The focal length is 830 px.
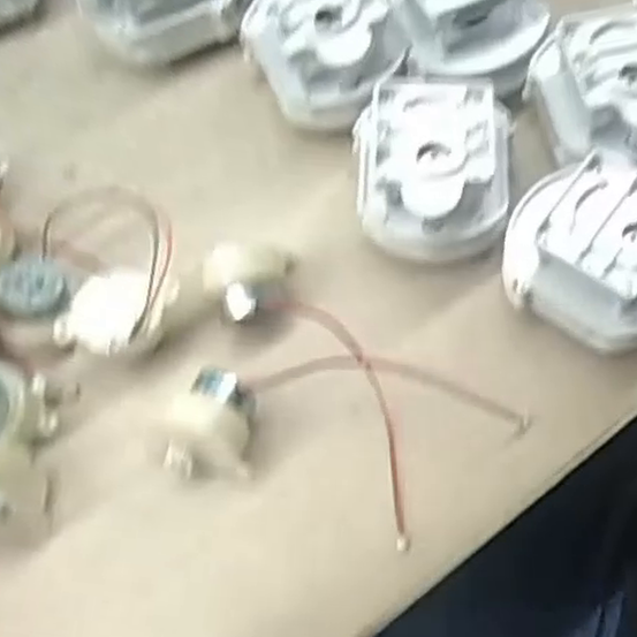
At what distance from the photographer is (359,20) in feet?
1.05

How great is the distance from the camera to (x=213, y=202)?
1.162 feet

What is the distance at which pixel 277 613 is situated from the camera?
295 mm

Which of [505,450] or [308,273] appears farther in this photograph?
[308,273]

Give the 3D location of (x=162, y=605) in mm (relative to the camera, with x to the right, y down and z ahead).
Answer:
(-52, 98, 299)

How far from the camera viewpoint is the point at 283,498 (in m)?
0.31

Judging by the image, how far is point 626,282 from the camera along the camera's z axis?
26.9 cm

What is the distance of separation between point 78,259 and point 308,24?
0.415ft

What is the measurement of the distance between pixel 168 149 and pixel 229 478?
0.14 metres

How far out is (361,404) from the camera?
0.32m

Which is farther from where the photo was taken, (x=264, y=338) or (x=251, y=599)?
(x=264, y=338)

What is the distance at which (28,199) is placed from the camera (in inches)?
14.29

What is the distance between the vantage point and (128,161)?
362 millimetres

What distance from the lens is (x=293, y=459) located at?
1.027ft

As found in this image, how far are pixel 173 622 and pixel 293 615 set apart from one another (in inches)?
1.59

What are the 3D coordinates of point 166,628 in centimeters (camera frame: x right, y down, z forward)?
(-5.0, 10.5, 29.6)

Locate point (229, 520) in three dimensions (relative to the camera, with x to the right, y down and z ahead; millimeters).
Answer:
(-30, 72, 308)

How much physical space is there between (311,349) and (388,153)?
0.08 metres

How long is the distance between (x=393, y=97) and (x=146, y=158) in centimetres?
11.4

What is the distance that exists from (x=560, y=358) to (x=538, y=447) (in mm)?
36
